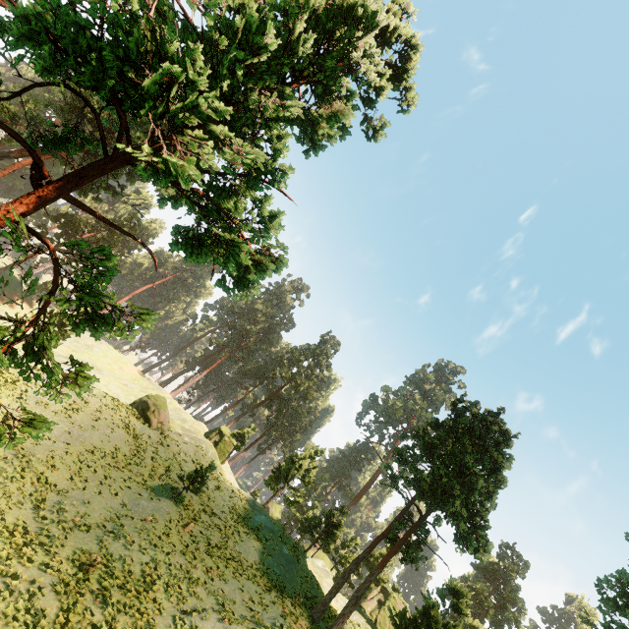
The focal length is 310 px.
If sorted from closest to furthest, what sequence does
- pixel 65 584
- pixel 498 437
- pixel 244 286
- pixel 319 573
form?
pixel 244 286, pixel 65 584, pixel 498 437, pixel 319 573

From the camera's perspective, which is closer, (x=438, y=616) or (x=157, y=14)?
(x=157, y=14)

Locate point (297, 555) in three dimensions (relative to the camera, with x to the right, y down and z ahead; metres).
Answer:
(-1.63, 22.80, 29.72)

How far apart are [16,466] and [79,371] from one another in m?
16.3

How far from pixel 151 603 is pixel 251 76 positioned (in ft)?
70.2

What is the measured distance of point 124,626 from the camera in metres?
12.6

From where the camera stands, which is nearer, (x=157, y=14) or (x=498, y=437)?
(x=157, y=14)

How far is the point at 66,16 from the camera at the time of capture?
16.2 ft

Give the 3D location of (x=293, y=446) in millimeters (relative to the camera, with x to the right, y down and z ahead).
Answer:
(-4628, 28949, 68875)

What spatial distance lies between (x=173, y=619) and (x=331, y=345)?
53099 mm

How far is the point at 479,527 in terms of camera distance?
25.1 m

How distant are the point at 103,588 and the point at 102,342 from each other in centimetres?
5522

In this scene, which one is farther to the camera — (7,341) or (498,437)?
(498,437)

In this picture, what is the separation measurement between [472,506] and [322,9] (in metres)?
32.4

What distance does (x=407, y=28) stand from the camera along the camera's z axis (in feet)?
34.8

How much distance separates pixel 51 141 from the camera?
27.4 ft

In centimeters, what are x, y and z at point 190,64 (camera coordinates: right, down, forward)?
(-178, -358, 450)

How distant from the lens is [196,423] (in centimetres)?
4441

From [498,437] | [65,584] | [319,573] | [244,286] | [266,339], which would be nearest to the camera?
[244,286]

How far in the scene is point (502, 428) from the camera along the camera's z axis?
30250 millimetres

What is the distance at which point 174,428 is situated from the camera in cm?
3697

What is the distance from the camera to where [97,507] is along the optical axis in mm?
18719

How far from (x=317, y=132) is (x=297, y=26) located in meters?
3.48
